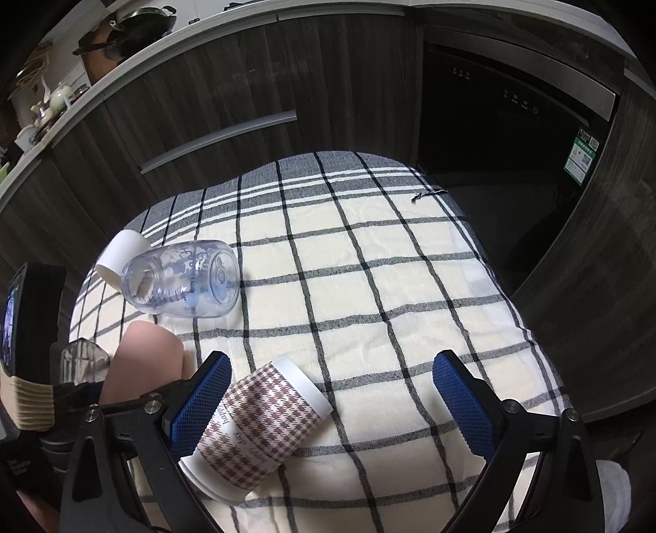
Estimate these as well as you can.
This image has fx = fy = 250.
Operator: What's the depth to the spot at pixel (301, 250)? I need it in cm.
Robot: 25.8 cm
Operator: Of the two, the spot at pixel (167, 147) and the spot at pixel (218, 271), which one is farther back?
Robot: the spot at pixel (167, 147)
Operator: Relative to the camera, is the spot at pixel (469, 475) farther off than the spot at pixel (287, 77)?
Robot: no
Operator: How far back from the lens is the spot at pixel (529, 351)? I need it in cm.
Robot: 16.7 cm
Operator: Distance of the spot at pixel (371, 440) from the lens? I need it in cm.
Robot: 15.4 cm
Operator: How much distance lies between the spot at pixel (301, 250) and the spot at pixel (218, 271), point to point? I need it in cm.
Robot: 9.4 cm
